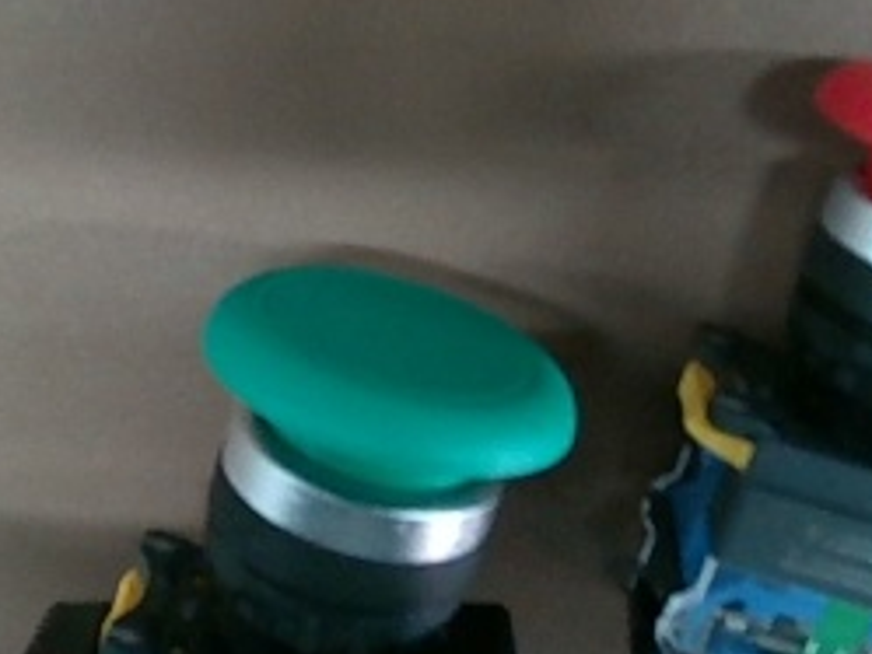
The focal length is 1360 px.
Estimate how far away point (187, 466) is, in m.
0.18
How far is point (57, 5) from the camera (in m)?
0.17
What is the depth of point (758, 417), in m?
0.15
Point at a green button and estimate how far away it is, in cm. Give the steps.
Location: (414, 396)
Opposite edges: (205, 329), (570, 451)
Span in pixels = √((570 - 205)² + (451 - 329)²) = 385 px
True span ≈ 3.9 cm
Distance = focal length × true span / span in pixels = 1360 × 3.9 / 385 = 13.8 cm
